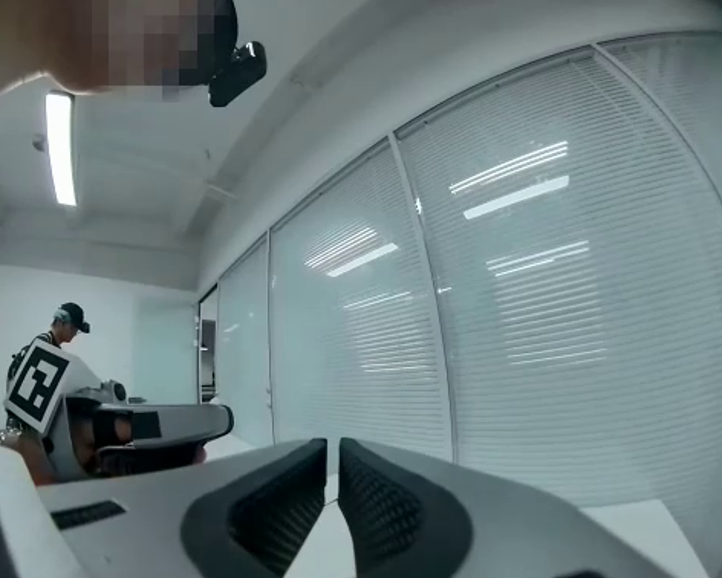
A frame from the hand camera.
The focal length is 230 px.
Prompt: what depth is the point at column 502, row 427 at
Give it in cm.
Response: 58.1 cm

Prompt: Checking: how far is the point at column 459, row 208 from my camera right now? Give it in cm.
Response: 83.7 cm

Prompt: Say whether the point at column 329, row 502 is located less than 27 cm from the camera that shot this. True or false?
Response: False

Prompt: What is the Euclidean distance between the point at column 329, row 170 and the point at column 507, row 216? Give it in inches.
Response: 38.7 in

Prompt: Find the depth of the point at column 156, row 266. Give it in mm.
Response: 2455 mm

